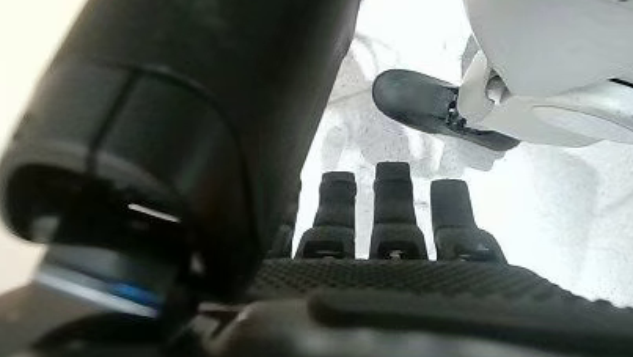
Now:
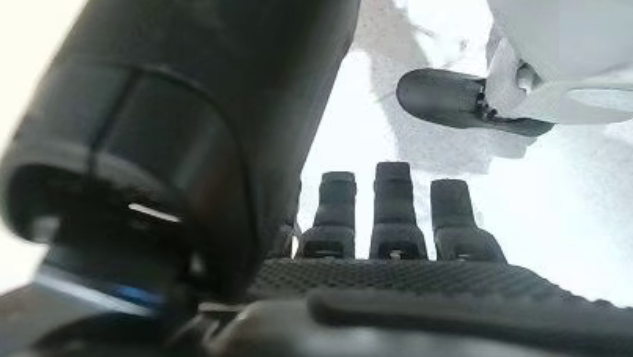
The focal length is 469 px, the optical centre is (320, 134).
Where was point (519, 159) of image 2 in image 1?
[485, 171]
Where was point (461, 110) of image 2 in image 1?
[432, 116]
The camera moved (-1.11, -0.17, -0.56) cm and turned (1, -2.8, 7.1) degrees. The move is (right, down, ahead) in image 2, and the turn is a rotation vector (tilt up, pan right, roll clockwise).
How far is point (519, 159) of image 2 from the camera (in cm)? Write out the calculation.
In image 1: (485, 171)
Lens distortion: small
Without the rotation = (485, 171) rotated by (-1, 2.8, -7.1) degrees = (515, 157)
Parallax in x = 515 - 519 = -4 px, too small to triangulate
Depth by eye ~ 64.9 cm
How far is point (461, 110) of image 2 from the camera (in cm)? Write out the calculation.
In image 1: (432, 116)
Lens distortion: small
Without the rotation = (432, 116) rotated by (-1, 2.8, -7.1) degrees = (454, 109)
Parallax in x = 454 - 461 = -7 px, too small to triangulate
Depth by eye ~ 58.5 cm
